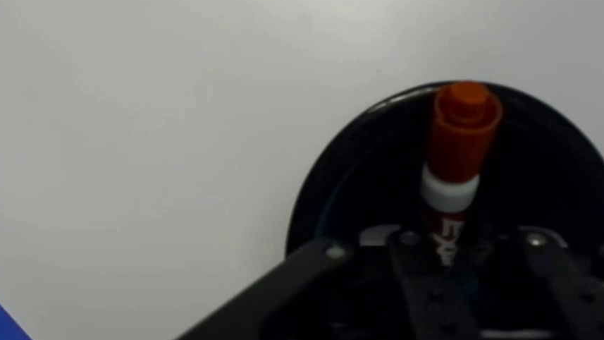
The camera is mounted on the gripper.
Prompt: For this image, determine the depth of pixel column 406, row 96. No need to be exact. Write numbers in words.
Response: Fifteen centimetres.

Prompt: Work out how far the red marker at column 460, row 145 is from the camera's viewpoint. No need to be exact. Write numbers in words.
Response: Thirteen centimetres.

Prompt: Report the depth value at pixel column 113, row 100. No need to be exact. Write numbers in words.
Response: Twenty-four centimetres.

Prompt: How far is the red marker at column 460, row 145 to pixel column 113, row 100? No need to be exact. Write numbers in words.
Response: Seventeen centimetres.

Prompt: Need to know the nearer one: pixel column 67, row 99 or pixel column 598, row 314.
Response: Pixel column 598, row 314.

